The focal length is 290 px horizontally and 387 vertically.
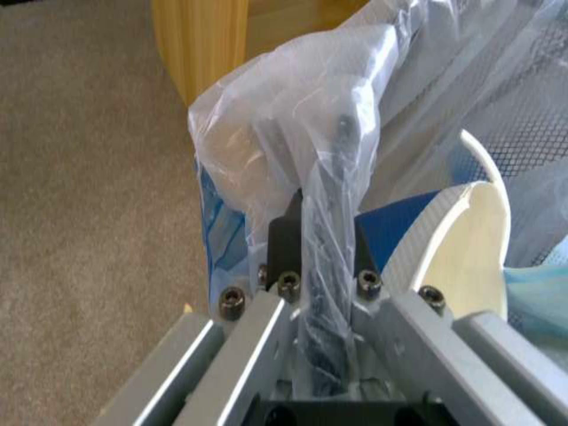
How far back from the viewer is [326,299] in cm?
9.8

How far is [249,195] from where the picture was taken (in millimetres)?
147

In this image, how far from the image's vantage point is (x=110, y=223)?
537 millimetres

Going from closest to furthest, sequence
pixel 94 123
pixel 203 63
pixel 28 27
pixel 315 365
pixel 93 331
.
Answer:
pixel 315 365 → pixel 93 331 → pixel 203 63 → pixel 94 123 → pixel 28 27

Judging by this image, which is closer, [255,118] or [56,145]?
[255,118]

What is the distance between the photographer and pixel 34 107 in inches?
24.02

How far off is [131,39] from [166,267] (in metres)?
0.516

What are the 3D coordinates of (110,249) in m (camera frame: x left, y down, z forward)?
(0.311, 0.047, 0.517)

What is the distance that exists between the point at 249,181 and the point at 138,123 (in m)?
0.603

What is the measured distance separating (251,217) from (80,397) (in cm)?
44.0

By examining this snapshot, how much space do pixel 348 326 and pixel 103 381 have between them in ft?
1.552

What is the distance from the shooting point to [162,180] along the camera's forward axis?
23.56 inches

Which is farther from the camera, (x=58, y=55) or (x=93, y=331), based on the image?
(x=58, y=55)

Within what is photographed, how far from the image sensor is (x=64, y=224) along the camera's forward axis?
519mm

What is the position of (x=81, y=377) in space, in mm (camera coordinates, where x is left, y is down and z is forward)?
(303, 183, 429)

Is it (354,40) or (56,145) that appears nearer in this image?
(354,40)

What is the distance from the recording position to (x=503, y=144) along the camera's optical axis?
0.651 feet

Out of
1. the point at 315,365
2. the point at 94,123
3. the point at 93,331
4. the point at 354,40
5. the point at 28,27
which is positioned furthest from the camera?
the point at 28,27

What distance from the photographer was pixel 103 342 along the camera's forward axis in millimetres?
454

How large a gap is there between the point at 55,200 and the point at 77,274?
0.424 ft

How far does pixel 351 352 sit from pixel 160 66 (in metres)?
0.791

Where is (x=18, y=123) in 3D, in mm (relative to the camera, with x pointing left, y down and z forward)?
(543, -141, 586)

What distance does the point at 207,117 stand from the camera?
5.89 inches
